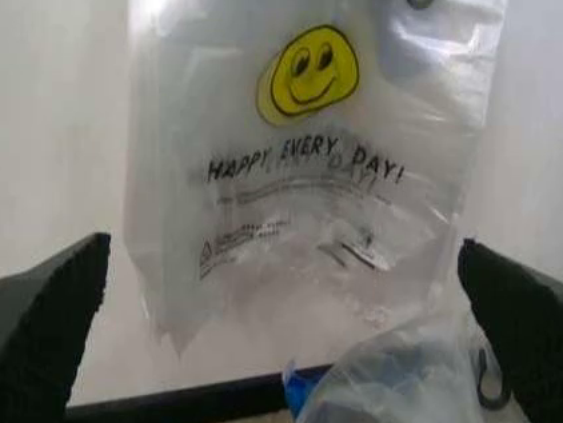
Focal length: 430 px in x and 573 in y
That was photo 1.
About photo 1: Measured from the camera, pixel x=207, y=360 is 20.9 in away.
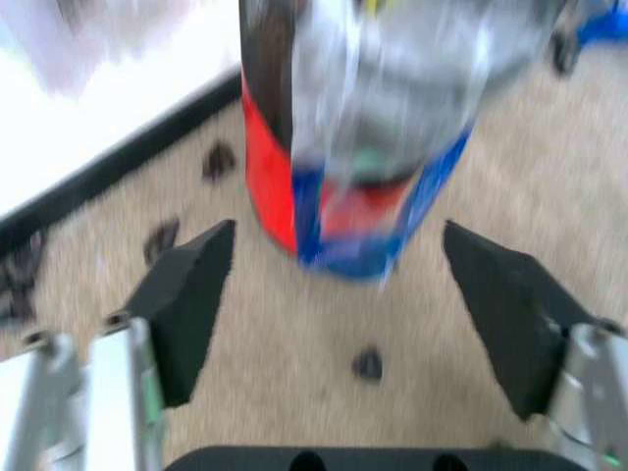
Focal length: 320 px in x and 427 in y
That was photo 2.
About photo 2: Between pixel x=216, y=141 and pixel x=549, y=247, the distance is 23.5 in.
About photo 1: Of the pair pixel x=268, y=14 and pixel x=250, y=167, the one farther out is pixel x=250, y=167.
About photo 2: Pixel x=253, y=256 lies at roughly 19.2 in from the camera.
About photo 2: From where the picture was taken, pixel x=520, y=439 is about 16.4 in away.
